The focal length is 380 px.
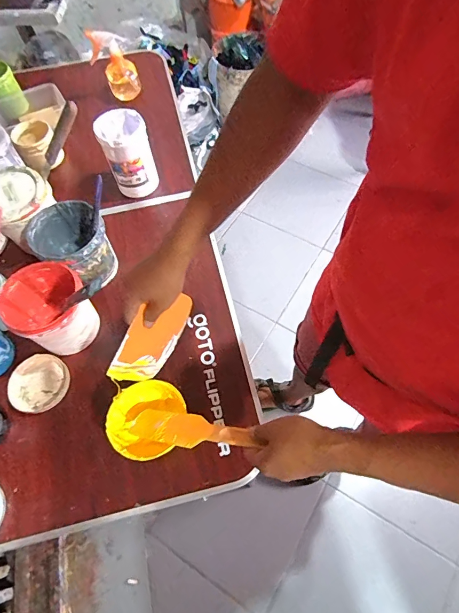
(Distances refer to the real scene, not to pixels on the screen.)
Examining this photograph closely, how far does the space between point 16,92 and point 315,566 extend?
59.01 inches

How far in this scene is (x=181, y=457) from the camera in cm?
59.7

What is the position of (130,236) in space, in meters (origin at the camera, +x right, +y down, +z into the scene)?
(-0.210, -0.149, 0.813)

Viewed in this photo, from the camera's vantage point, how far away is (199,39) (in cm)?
179.0

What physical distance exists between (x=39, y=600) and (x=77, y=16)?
7.467 feet

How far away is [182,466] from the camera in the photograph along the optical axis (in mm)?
588

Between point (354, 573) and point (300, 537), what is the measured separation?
0.182 metres

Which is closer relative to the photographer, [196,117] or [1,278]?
[1,278]

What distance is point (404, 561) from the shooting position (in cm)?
113.6

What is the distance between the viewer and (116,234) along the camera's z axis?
0.814m

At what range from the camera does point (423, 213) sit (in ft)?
0.890

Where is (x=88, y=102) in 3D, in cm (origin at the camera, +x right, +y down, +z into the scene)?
(-37.5, -54.1, 101.7)

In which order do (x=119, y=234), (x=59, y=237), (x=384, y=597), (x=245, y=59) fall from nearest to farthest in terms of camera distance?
(x=59, y=237)
(x=119, y=234)
(x=384, y=597)
(x=245, y=59)

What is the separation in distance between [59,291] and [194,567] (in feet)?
2.940

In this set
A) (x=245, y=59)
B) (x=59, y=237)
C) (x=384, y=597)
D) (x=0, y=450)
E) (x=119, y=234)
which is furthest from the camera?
(x=245, y=59)

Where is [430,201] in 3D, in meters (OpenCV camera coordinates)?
(0.140, -0.073, 0.261)

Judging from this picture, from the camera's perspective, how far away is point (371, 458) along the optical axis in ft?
1.178

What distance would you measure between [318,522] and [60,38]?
2341mm

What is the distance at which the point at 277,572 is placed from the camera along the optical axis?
109.0 centimetres

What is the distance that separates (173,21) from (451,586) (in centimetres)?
243.8

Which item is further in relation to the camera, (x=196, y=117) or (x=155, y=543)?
(x=196, y=117)

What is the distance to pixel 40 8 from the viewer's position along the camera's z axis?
112.8 centimetres

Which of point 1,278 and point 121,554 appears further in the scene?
point 121,554
